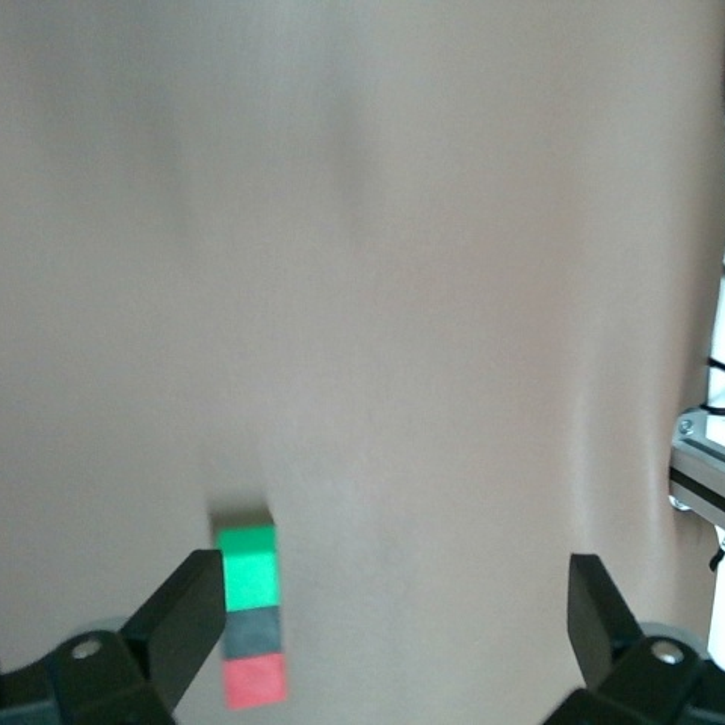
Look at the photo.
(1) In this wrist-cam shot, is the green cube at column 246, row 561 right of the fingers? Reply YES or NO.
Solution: NO
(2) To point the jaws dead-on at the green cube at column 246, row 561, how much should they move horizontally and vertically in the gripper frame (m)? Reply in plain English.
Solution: Move the gripper 0.112 meters left and 0.081 meters down.
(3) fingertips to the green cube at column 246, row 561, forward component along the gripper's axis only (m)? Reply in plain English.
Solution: Still 0.207 meters.
